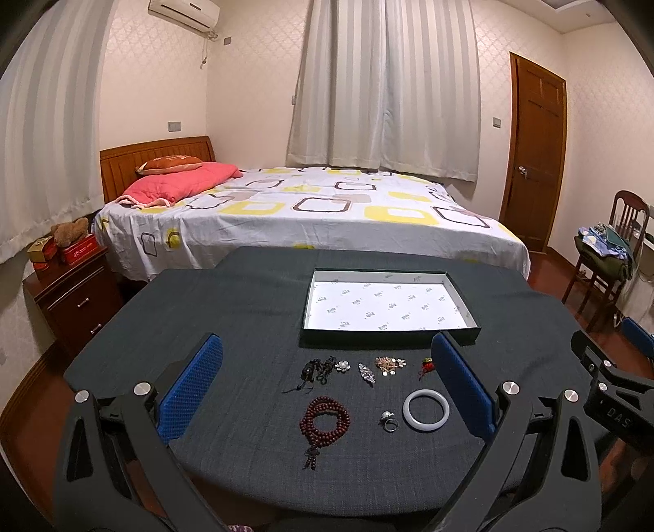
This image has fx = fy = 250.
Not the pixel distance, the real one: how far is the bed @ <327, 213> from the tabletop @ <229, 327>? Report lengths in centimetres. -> 56.5 centimetres
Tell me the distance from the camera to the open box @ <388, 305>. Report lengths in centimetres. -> 51.2 centimetres
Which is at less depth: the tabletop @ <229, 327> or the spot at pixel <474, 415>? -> The spot at pixel <474, 415>
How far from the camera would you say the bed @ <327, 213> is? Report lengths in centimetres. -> 88.2 centimetres
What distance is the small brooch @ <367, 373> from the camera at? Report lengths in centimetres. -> 35.9 centimetres
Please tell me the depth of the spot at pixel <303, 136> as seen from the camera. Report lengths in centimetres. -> 192.5 centimetres
